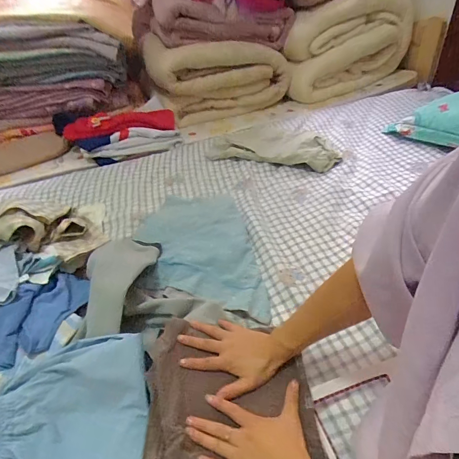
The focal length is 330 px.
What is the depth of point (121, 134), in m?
1.068
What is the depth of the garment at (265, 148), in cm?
100.7
